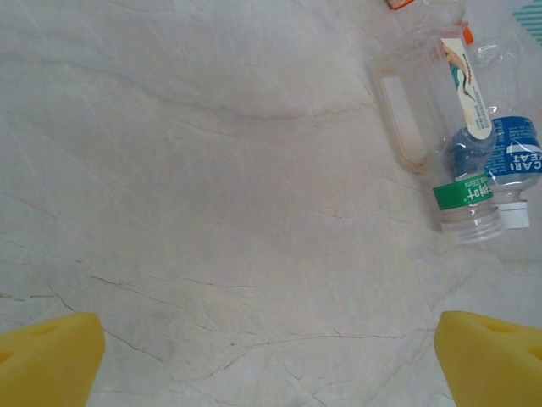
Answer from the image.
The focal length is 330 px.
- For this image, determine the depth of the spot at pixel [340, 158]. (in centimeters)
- 24.7cm
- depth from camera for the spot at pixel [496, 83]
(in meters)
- 0.317m
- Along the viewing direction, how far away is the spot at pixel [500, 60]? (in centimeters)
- 35.9cm
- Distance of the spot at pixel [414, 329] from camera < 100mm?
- No
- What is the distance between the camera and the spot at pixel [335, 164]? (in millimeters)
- 244mm
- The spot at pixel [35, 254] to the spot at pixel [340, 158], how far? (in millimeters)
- 196mm
